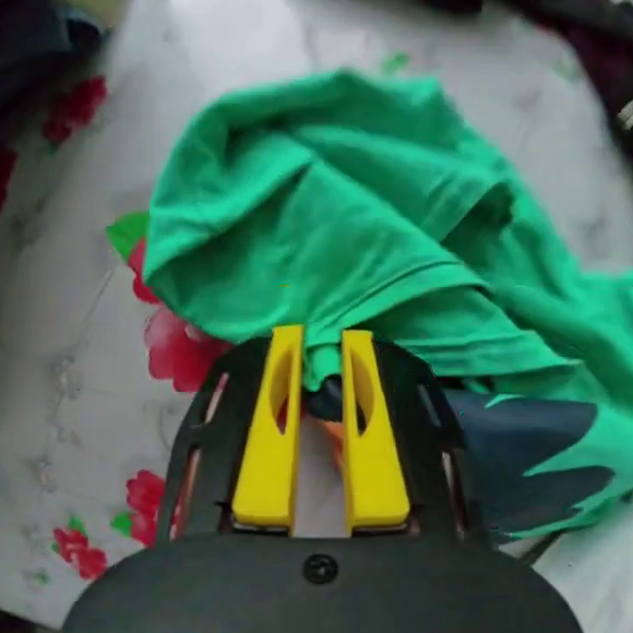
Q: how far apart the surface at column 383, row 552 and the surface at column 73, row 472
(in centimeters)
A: 31.3 cm
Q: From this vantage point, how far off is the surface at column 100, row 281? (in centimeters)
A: 21.3 cm
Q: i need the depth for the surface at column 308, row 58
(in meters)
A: 0.220 m
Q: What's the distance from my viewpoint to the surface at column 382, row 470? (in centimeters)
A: 6.8 cm
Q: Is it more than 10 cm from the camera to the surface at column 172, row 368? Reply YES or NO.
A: YES
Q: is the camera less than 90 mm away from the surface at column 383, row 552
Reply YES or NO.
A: YES
